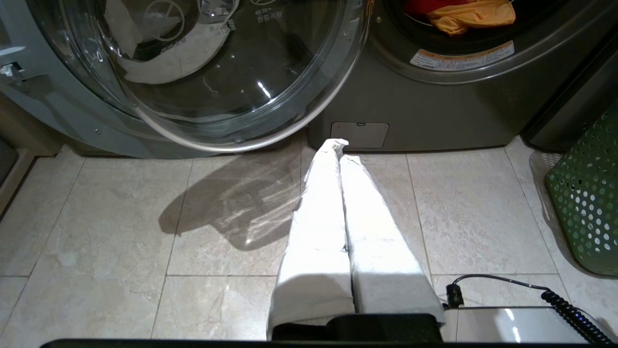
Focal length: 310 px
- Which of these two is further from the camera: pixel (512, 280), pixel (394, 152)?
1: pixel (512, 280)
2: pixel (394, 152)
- 2
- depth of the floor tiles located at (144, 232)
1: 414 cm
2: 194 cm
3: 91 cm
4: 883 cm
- 3
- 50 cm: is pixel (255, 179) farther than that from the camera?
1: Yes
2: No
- 1
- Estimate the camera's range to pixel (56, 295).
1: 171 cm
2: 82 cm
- 2
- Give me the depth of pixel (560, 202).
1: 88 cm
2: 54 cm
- 1
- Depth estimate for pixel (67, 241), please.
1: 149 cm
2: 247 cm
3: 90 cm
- 3
